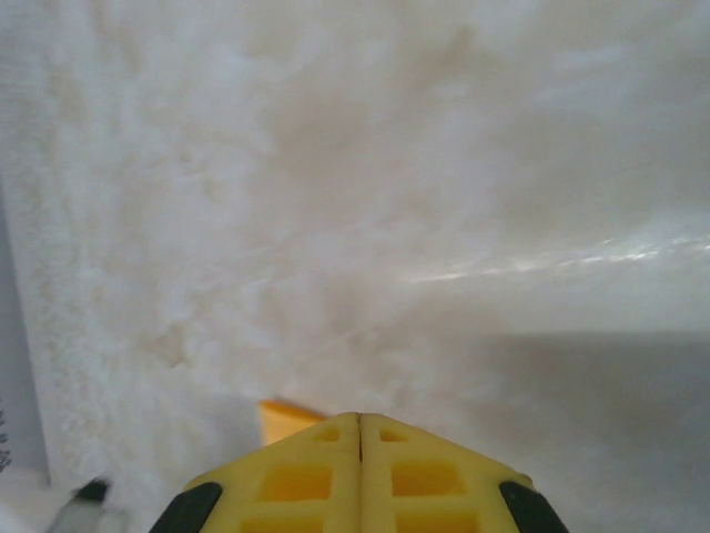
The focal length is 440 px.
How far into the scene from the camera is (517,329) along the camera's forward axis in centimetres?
10.8

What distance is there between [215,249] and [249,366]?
57mm

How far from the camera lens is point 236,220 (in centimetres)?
19.1

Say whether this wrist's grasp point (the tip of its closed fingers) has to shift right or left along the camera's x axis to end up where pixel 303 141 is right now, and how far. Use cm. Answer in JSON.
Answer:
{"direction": "left", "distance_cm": 1.9}

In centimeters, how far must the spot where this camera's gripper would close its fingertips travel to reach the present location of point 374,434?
1.5

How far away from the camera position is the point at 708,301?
0.081 meters

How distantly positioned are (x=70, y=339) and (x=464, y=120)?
0.463 metres

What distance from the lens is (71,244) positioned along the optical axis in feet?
1.271

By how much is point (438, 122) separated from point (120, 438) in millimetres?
370

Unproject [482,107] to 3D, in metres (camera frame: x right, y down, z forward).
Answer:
(0.031, -0.040, 0.107)

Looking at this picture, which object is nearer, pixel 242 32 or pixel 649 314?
pixel 649 314

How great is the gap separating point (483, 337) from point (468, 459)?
49 millimetres

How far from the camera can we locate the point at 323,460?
71 millimetres

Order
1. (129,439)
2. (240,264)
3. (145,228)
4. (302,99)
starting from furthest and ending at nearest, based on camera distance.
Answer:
(129,439), (145,228), (240,264), (302,99)

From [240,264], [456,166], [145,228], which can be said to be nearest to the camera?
[456,166]

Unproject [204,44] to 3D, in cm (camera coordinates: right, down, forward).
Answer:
(-6.7, -10.0, 19.1)

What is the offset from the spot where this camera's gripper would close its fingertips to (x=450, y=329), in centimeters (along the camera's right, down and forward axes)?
(2.6, -1.9, 2.8)

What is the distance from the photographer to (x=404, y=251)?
12.9cm

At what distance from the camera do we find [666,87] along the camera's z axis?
0.267 feet

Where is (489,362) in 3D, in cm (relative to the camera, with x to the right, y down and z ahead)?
(3.5, 2.4, 11.4)

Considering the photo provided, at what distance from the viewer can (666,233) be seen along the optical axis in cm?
8.4

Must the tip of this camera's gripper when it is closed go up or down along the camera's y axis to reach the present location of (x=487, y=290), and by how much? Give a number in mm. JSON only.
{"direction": "up", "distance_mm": 30}

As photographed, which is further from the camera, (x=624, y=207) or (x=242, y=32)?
(x=242, y=32)

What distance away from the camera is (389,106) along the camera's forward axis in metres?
0.126

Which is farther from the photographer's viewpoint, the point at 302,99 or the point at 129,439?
the point at 129,439

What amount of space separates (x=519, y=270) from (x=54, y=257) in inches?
18.76

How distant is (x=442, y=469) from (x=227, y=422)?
17.5 centimetres
